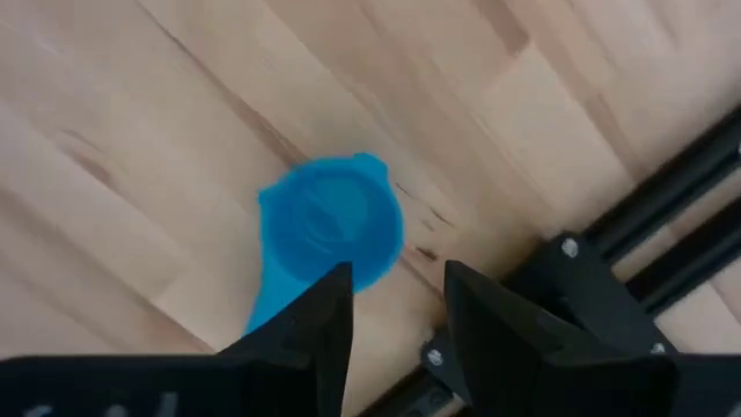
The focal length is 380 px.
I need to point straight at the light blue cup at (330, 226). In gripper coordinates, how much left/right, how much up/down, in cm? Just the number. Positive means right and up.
(-3.0, -2.4)
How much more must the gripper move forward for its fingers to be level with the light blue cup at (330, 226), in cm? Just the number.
9.4
